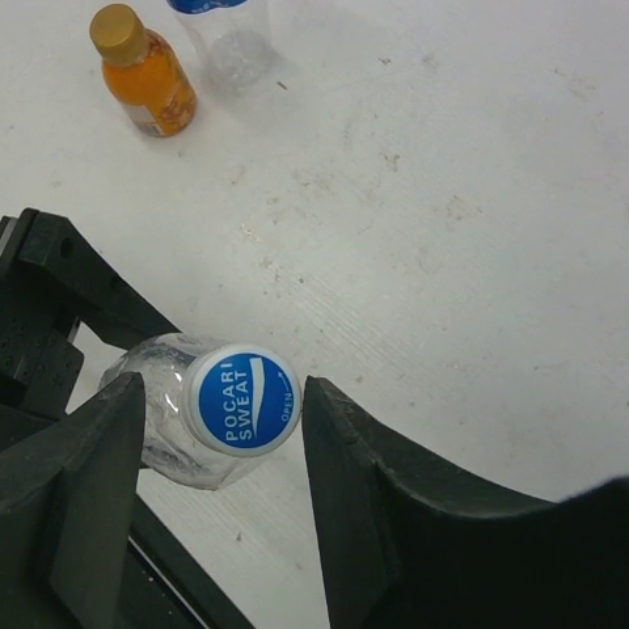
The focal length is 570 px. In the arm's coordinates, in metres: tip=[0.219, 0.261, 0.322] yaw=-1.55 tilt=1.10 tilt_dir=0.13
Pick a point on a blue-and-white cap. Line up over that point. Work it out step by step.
Blue-and-white cap: pixel (243, 387)
Where the gripper would land: (221, 383)
Error right in the image: about 0.006 m
Error up in the image: about -0.001 m
Image right, in the arm's axes = (cos(yaw), sin(yaw)) = (cos(-1.55), sin(-1.55)) = (0.021, -1.000)
Image up, in the arm's axes = (-sin(yaw), cos(yaw)) = (1.000, 0.021)
Move = error right * image right + error up * image up = 0.006 * (0.021, -1.000) + (-0.001) * (1.000, 0.021) = (-0.001, -0.006) m
New position = tip + move = (0.219, 0.261) + (-0.001, -0.006) = (0.218, 0.255) m
Distance to move = sqrt((-0.001)^2 + (-0.006)^2) = 0.006 m
Already lined up (within 0.02 m)? 0.006 < 0.02, so yes
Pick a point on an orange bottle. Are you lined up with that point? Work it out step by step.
Orange bottle: pixel (142, 72)
Where the gripper would land: (221, 383)
Error right in the image: about -0.120 m
Error up in the image: about 0.272 m
Image right, in the arm's axes = (cos(yaw), sin(yaw)) = (cos(-1.55), sin(-1.55)) = (0.021, -1.000)
Image up, in the arm's axes = (-sin(yaw), cos(yaw)) = (1.000, 0.021)
Move = error right * image right + error up * image up = -0.120 * (0.021, -1.000) + 0.272 * (1.000, 0.021) = (0.269, 0.126) m
New position = tip + move = (0.219, 0.261) + (0.269, 0.126) = (0.488, 0.387) m
Distance to move = sqrt(0.269^2 + 0.126^2) = 0.297 m
Lined up (within 0.02 m)? 0.297 >= 0.02, so no
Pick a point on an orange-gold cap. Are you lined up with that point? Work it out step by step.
Orange-gold cap: pixel (119, 38)
Where the gripper would land: (221, 383)
Error right in the image: about -0.126 m
Error up in the image: about 0.279 m
Image right, in the arm's axes = (cos(yaw), sin(yaw)) = (cos(-1.55), sin(-1.55)) = (0.021, -1.000)
Image up, in the arm's axes = (-sin(yaw), cos(yaw)) = (1.000, 0.021)
Move = error right * image right + error up * image up = -0.126 * (0.021, -1.000) + 0.279 * (1.000, 0.021) = (0.276, 0.132) m
New position = tip + move = (0.219, 0.261) + (0.276, 0.132) = (0.495, 0.393) m
Distance to move = sqrt(0.276^2 + 0.132^2) = 0.306 m
Lined up (within 0.02 m)? 0.306 >= 0.02, so no
